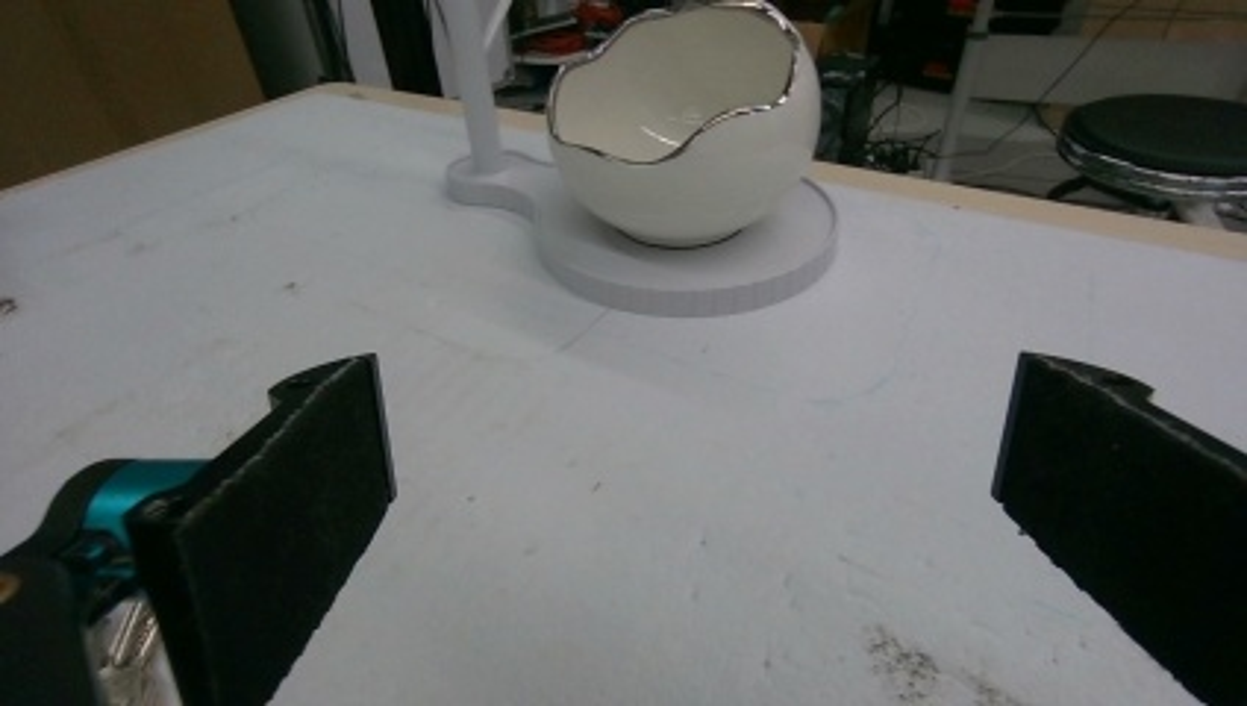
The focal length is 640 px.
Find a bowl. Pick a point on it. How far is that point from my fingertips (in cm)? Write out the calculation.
Where the fingertips would meet: pixel (673, 389), depth ≈ 11.2 cm
Bowl: pixel (680, 110), depth ≈ 35.9 cm
Forward = object depth - fingertip depth = 35.9 - 11.2 = 24.7 cm
Right of the fingertips ≈ 2.4 cm
Down from the fingertips ≈ -14.2 cm
Straight-line distance = √(forward² + right² + down²) = √(24.7² + 2.4² + (-14.2)²) = 28.6 cm
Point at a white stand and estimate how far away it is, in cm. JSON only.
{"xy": [739, 275], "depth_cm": 30.7}
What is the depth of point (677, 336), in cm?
29.3
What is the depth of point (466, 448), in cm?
24.5
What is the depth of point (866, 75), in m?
1.665
